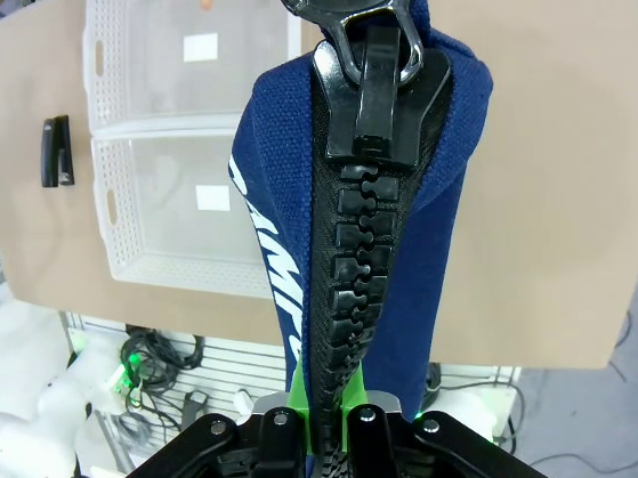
- point (406, 269) depth value: 12.5 cm
- range to point (207, 266): 58.6 cm
- distance camera to point (176, 131): 46.6 cm
- sensor-to-point (58, 398) distance: 71.6 cm
- which nearer point (113, 405) vs point (392, 257): point (392, 257)
- range to point (290, 420): 10.0 cm
- point (392, 257) / point (290, 420) distance: 5.0 cm
